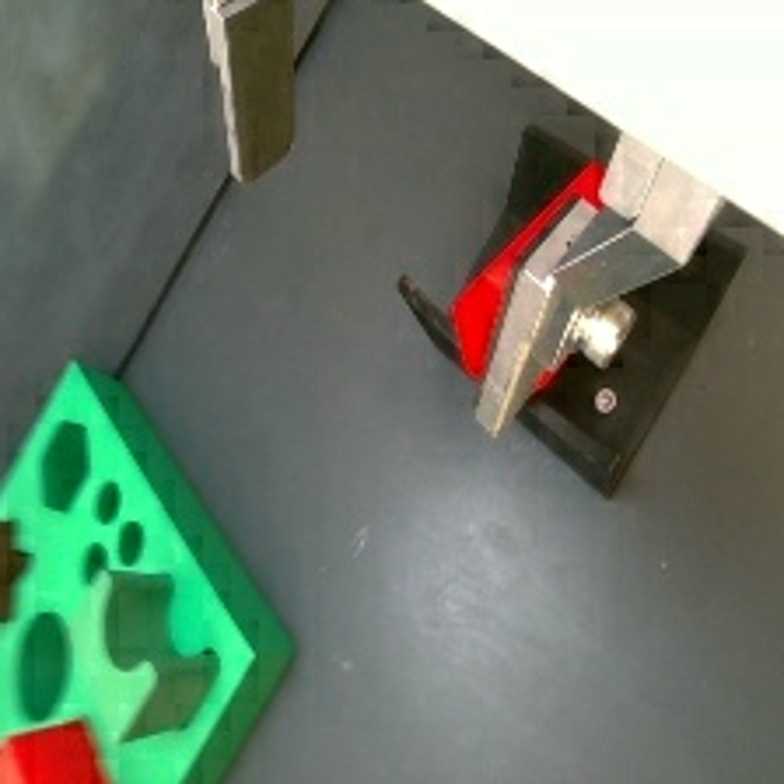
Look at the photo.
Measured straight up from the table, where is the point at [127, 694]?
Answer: About 10.0 cm.
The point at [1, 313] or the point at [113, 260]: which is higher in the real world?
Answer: The point at [1, 313].
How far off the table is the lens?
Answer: About 32.3 cm.
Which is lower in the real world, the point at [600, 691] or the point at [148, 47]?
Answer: The point at [600, 691].
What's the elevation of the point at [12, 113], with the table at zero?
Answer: About 11.5 cm.
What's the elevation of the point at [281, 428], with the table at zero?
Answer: About 0.0 cm.
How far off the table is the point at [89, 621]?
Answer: About 10.0 cm.
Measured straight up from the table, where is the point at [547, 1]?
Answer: About 26.0 cm.
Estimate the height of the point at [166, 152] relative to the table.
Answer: About 4.2 cm.
